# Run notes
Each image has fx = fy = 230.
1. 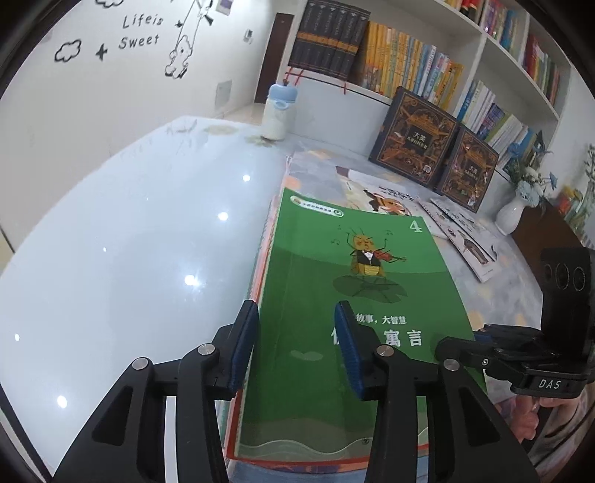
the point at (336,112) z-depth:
0.51 m
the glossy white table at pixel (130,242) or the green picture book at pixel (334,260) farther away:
The glossy white table
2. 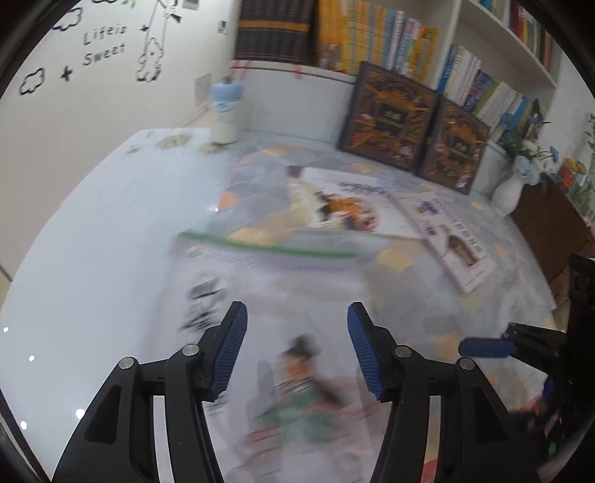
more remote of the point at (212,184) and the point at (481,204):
The point at (481,204)
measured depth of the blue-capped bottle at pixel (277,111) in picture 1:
0.43 m
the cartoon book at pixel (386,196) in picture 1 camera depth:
0.40 m
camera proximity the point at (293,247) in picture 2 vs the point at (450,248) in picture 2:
The point at (293,247) in picture 2
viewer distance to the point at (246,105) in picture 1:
3.28 m
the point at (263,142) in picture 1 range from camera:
0.48 m
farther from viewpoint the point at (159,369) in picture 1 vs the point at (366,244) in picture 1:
The point at (366,244) in picture 1
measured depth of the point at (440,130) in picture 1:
0.46 m
